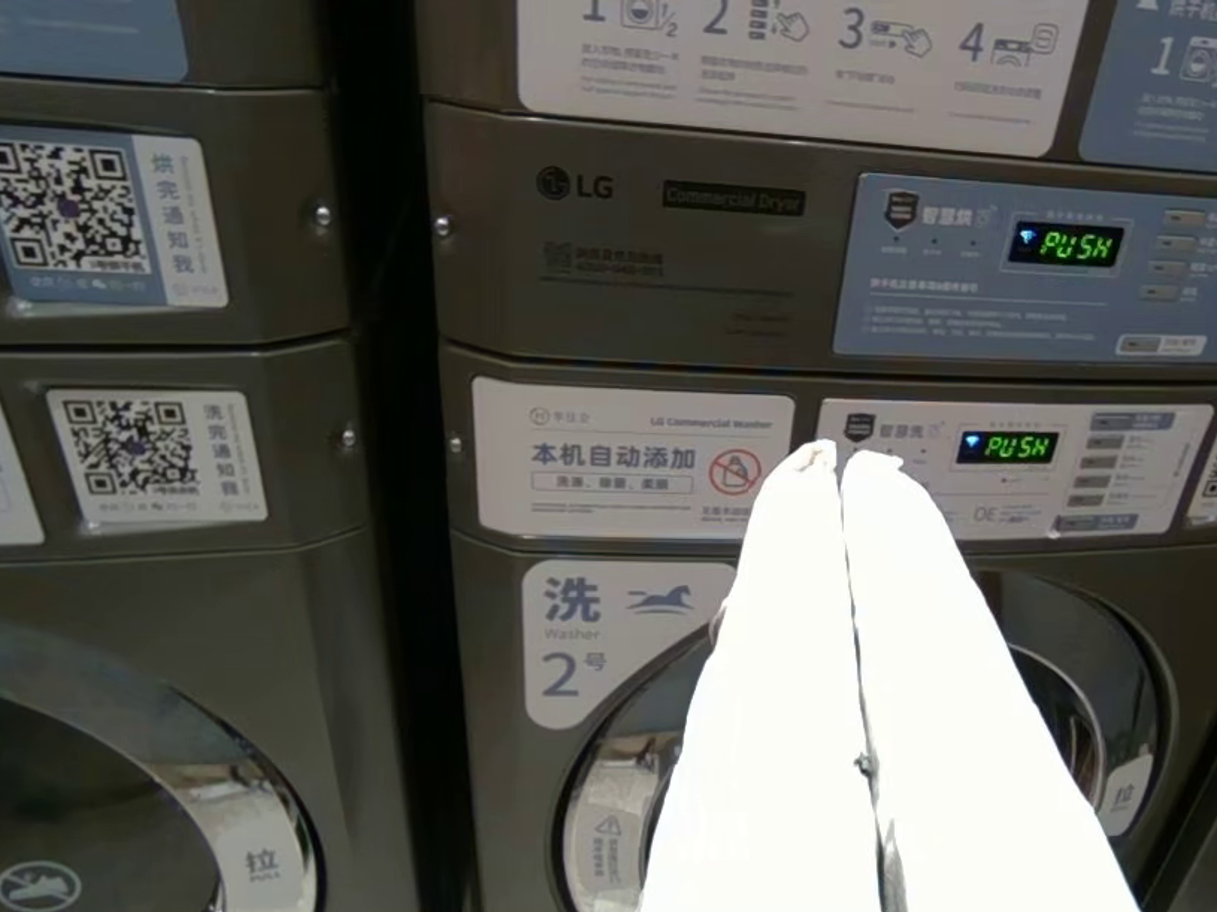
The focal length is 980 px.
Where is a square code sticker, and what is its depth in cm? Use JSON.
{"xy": [160, 450], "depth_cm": 56.1}
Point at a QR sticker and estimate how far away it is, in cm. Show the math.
Location: (61, 184)
Edges: (62, 269), (68, 143)
Span in the image = √((68 − 62)² + (269 − 143)²) = 126 px
True span ≈ 6.2 cm
Depth = focal length × true span / span in the image = 980 × 6.2 / 126 = 48.2 cm
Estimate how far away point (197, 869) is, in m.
0.76
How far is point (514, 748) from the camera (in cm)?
74.1
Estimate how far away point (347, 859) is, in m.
0.80
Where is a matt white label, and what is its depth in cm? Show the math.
Location: (898, 72)
Edges: (518, 78), (1068, 78)
Span in the image = 1068 − 518 = 550 px
True span ≈ 28.5 cm
Depth = focal length × true span / span in the image = 980 × 28.5 / 550 = 50.8 cm
